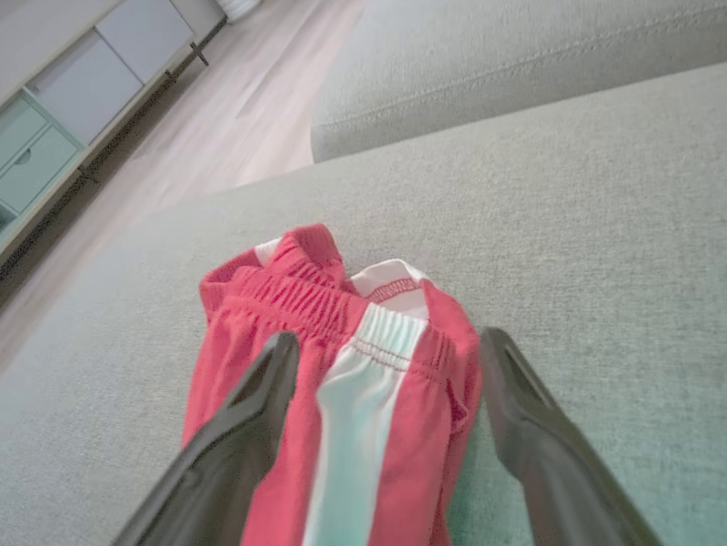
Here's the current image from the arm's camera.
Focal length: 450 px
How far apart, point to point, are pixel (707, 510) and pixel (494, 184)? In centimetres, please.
approx. 17.7 cm

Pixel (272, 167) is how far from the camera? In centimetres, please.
approx. 137.3 cm

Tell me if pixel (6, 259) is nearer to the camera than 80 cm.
no

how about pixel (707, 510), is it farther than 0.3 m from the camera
no

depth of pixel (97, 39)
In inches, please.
approx. 86.8 in

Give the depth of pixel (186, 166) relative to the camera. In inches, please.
approx. 69.8 in

